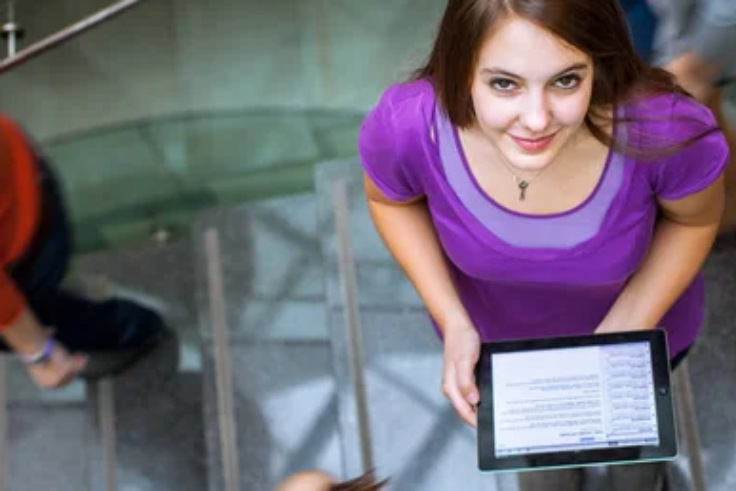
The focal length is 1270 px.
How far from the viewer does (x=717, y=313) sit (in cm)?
258

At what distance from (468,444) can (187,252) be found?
1013 millimetres

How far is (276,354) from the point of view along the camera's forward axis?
3026 millimetres

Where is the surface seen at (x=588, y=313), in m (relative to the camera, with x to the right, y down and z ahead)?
(0.35, 0.11, 2.03)

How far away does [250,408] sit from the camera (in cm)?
294

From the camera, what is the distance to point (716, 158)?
5.59ft

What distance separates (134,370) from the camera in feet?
10.5

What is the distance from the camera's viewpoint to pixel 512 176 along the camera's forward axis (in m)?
1.77

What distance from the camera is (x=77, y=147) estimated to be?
3.57m

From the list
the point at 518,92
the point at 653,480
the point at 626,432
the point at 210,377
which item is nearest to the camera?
the point at 518,92

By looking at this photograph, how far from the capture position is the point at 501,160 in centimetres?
176

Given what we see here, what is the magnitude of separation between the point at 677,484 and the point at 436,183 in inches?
37.5

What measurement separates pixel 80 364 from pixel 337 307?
59 cm

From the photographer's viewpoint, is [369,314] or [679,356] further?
[369,314]

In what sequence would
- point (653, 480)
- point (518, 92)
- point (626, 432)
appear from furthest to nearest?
point (653, 480)
point (626, 432)
point (518, 92)

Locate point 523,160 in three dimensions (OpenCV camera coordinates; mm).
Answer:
(200, -109, 1627)

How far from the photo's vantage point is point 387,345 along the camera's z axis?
9.32 feet

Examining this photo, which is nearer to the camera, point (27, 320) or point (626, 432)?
point (626, 432)

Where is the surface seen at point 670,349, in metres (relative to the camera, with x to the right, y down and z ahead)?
(0.51, 0.17, 2.12)

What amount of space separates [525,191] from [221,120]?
1885mm

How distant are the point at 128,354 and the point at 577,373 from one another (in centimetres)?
154

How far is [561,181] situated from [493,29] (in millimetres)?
305

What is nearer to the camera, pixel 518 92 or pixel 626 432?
pixel 518 92
